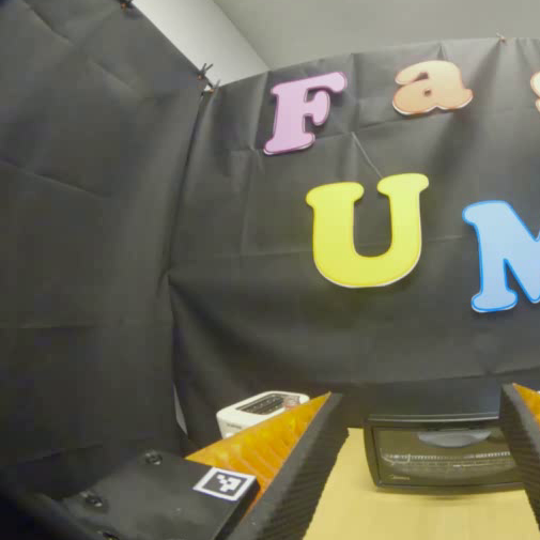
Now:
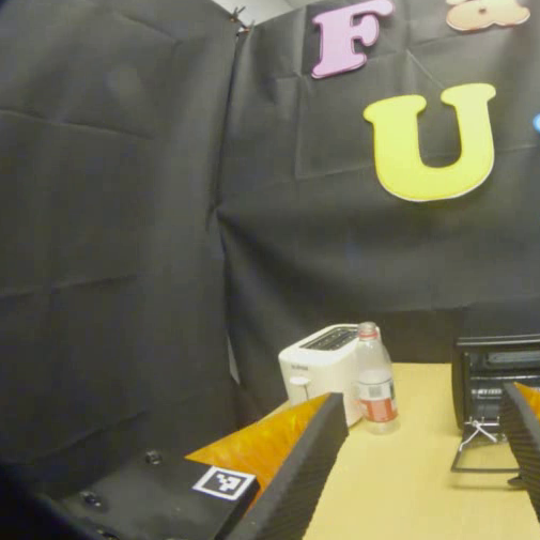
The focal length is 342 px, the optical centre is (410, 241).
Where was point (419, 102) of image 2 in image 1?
[357, 190]
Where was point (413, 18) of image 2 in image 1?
[363, 97]
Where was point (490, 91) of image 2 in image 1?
[423, 182]
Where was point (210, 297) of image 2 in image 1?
[158, 355]
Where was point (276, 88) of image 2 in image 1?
[230, 160]
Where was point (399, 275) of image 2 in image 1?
[329, 351]
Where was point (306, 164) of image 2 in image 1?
[251, 239]
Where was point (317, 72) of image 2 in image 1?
[268, 148]
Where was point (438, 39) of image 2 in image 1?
[383, 122]
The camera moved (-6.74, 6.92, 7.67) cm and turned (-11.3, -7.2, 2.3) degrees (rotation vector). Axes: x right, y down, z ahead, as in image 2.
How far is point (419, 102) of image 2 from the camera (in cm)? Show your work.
Match in image 1: (357, 190)
Lens distortion: too large to triangulate
Estimated depth ≈ 87.2 cm
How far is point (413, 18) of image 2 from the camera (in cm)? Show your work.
Match in image 1: (363, 97)
Lens distortion: too large to triangulate
Estimated depth ≈ 92.7 cm
